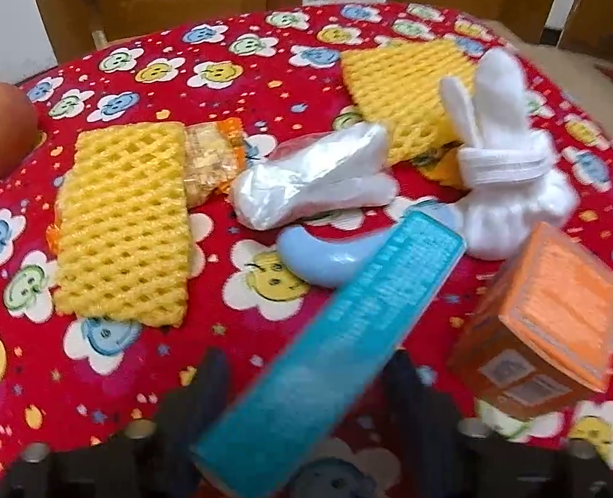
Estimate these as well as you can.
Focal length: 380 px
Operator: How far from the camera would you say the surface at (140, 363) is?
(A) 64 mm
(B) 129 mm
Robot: (B) 129 mm
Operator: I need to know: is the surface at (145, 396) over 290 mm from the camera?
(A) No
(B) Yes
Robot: (A) No
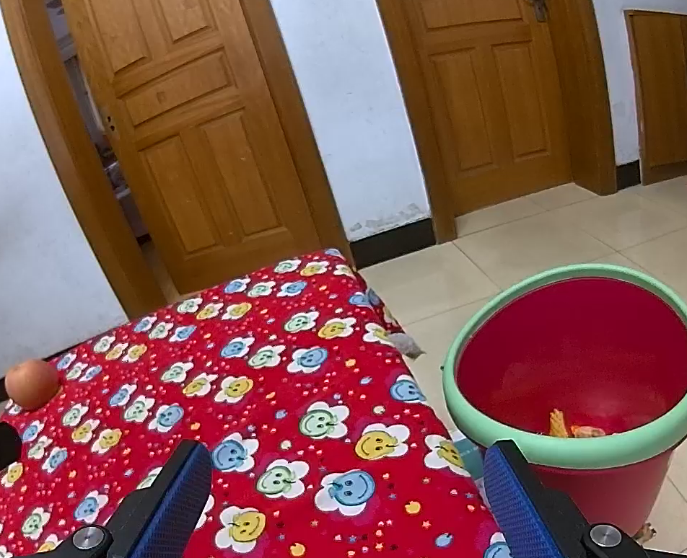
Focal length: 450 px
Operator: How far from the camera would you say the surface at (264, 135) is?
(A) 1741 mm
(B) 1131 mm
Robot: (A) 1741 mm
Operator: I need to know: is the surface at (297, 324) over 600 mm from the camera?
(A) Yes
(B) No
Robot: (B) No
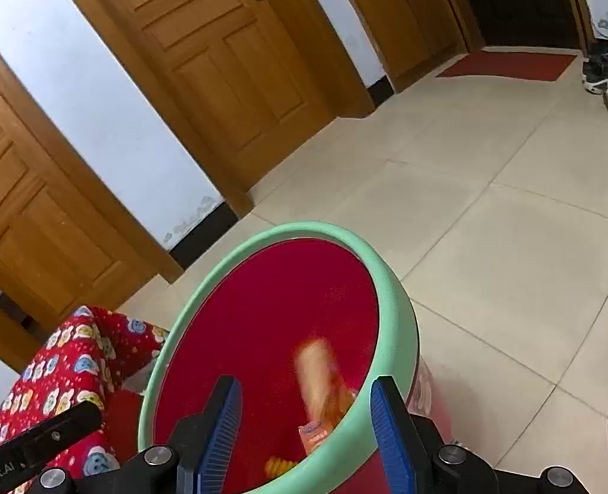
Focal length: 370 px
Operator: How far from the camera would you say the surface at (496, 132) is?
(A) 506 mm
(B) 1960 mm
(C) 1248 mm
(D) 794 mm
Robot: (C) 1248 mm
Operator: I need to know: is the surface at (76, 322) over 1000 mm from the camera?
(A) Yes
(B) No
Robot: (B) No
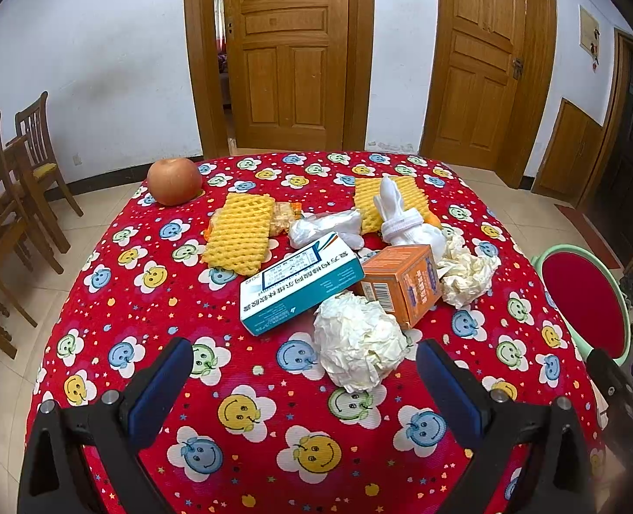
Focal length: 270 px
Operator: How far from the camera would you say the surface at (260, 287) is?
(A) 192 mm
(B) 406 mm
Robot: (A) 192 mm
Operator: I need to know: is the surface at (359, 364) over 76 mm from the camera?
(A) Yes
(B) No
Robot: (A) Yes
